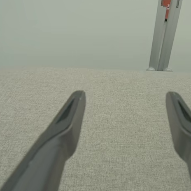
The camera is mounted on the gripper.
The depth offset of the plain pale wall at 21,7 relative to the surface at 162,163 is 17.2 inches.
The depth offset of the pale grey upright post at 170,29 relative to the surface at 13,146 is 16.2 inches.
The depth offset of the surface at 67,28 relative to the surface at 115,156 is 17.8 inches.
The depth offset of the surface at 163,68 relative to the surface at 126,81 is 14.1 inches.
Seen from the camera, the surface at 89,133 lies at a depth of 10.7 inches.
Measured in 3D, the distance from the plain pale wall at 21,7 to the pale grey upright post at 170,29 is 19.9 inches.
